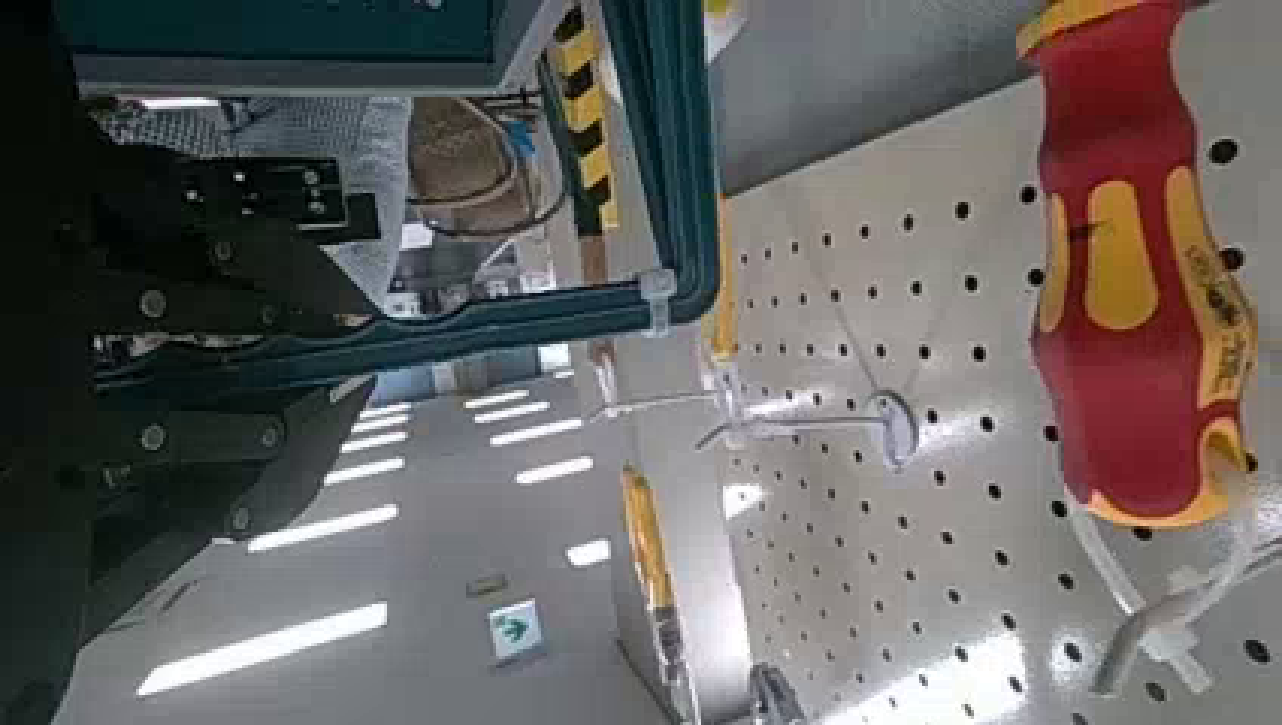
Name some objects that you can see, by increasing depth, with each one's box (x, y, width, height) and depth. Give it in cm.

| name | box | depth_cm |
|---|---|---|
| red and yellow screwdriver | [1019, 0, 239, 526] | 11.2 |
| white pegboard | [726, 0, 556, 725] | 30.1 |
| green exit sign | [487, 598, 57, 64] | 318.1 |

